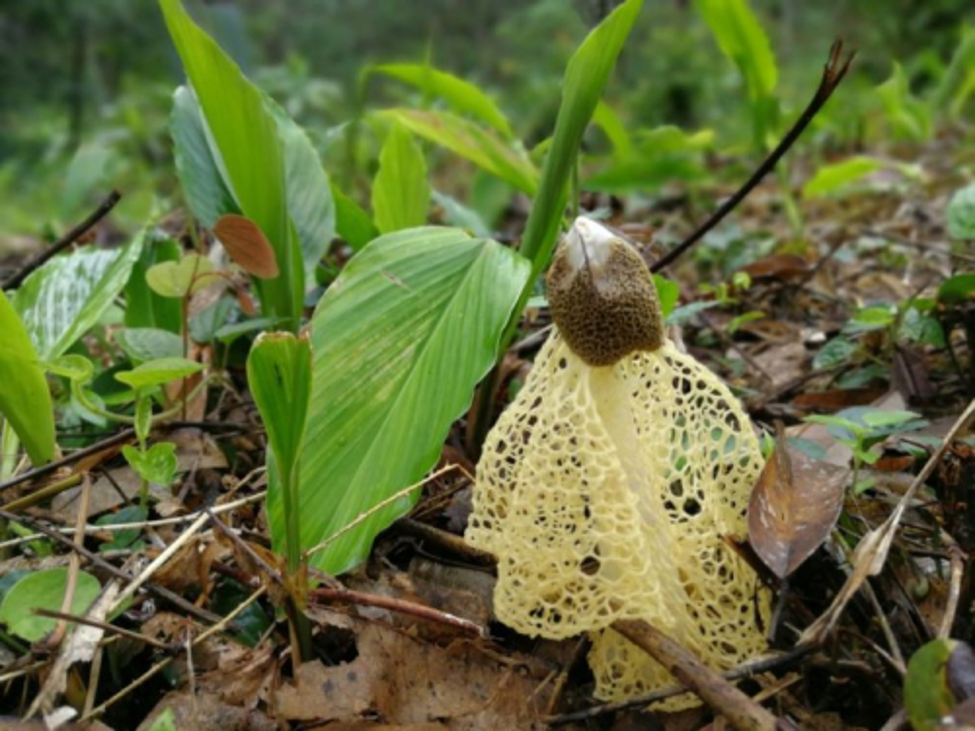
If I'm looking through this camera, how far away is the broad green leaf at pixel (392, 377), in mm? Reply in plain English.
The broad green leaf at pixel (392, 377) has a depth from the camera of 446 mm.
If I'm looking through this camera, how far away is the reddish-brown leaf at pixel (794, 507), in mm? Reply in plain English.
The reddish-brown leaf at pixel (794, 507) has a depth from the camera of 414 mm.
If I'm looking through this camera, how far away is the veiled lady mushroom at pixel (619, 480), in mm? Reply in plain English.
The veiled lady mushroom at pixel (619, 480) has a depth from the camera of 412 mm.
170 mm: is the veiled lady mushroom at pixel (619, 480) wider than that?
no
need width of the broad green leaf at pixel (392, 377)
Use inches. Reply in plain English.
The true width of the broad green leaf at pixel (392, 377) is 2.1 in.
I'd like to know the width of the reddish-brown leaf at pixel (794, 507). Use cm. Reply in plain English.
The width of the reddish-brown leaf at pixel (794, 507) is 2.7 cm.
